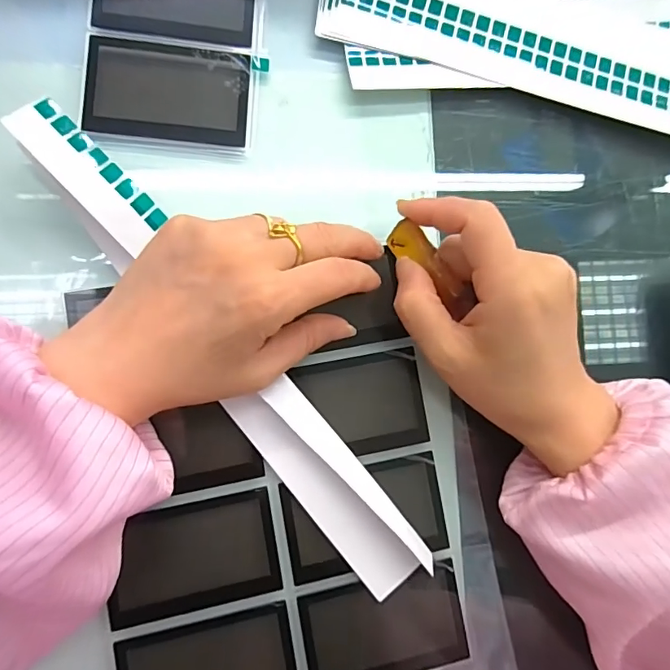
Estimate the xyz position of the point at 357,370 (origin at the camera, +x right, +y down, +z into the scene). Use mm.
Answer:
(11, 18, 260)

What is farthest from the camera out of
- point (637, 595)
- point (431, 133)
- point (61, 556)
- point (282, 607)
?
point (431, 133)

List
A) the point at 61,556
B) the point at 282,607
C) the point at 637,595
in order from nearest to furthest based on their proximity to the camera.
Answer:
the point at 61,556
the point at 637,595
the point at 282,607

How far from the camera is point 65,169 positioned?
206 mm

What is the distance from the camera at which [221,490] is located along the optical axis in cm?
24.5

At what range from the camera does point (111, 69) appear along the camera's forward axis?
0.23 meters

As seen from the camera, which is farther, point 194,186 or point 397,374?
point 397,374

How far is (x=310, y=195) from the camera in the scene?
10.25 inches

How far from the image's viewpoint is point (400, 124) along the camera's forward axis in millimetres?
274

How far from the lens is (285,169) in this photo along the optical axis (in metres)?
0.26

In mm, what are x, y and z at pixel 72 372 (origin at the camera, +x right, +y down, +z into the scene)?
(-108, 15, 188)

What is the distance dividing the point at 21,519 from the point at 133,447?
41 mm

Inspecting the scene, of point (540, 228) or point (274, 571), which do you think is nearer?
point (274, 571)

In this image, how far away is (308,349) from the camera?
235 millimetres

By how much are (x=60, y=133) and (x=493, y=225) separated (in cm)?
20.4

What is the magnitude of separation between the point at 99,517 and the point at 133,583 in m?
0.09

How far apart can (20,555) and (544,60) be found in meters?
0.35

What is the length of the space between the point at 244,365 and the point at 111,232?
93 mm

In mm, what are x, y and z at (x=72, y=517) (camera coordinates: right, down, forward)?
(-90, 62, 160)

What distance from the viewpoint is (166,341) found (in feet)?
0.64

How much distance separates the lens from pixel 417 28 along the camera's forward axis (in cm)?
26.9

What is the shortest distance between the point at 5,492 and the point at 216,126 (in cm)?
19.4
